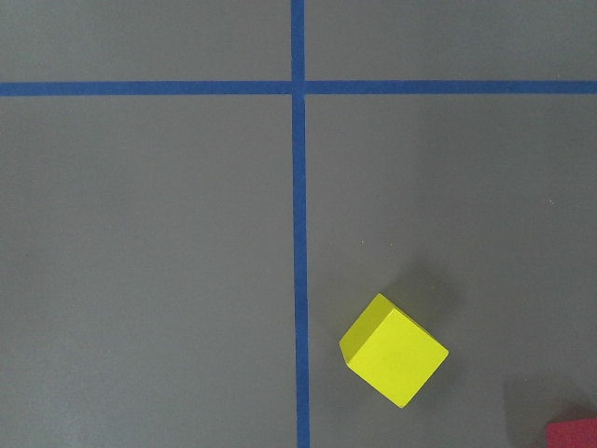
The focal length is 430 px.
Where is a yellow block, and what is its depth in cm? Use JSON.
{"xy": [386, 347], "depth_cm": 28.5}
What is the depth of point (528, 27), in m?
0.33
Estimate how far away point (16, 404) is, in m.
0.33
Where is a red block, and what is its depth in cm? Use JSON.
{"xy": [579, 433], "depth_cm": 33.7}
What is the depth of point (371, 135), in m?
0.33
